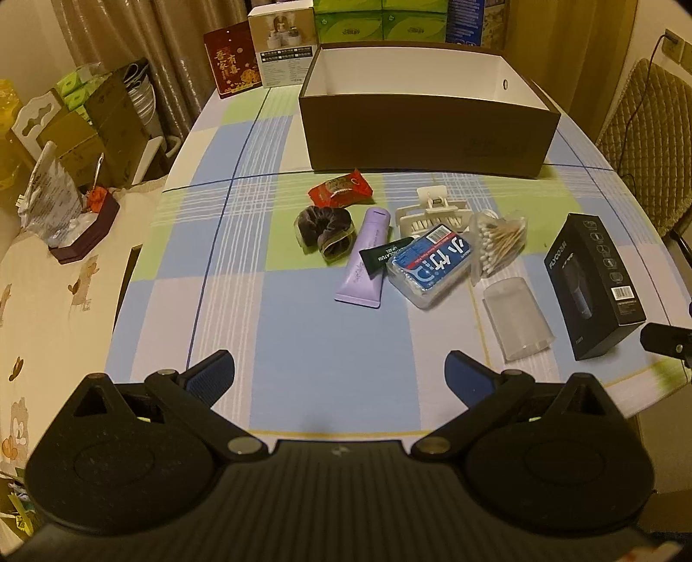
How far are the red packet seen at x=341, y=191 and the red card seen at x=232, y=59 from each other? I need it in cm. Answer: The distance of the red packet seen at x=341, y=191 from the red card seen at x=232, y=59 is about 44.7cm.
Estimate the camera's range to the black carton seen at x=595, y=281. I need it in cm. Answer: The estimated depth of the black carton seen at x=595, y=281 from the camera is 22.3cm.
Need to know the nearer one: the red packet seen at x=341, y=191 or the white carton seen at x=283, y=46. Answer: In this photo, of the red packet seen at x=341, y=191 and the white carton seen at x=283, y=46, the one closer to the camera is the red packet.
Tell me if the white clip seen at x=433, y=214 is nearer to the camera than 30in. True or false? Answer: True
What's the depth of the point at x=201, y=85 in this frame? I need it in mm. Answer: Seen from the camera, the point at x=201, y=85 lies at a depth of 1350mm.
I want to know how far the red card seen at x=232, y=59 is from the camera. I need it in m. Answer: The red card seen at x=232, y=59 has a depth from the camera of 0.534m.
